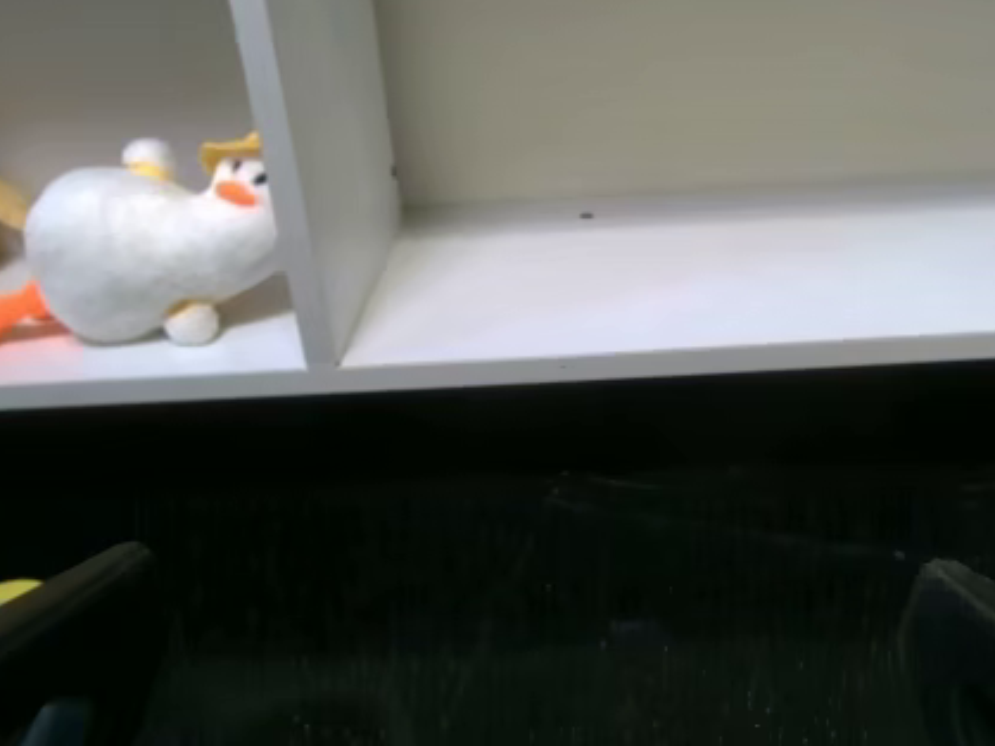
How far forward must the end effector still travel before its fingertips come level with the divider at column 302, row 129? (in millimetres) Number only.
219

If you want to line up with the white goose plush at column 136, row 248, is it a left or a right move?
left

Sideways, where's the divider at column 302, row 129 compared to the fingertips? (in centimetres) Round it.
left 9

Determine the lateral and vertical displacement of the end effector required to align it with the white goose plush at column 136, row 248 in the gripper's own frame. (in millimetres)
left 167 / down 48

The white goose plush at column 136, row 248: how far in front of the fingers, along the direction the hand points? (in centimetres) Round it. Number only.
22

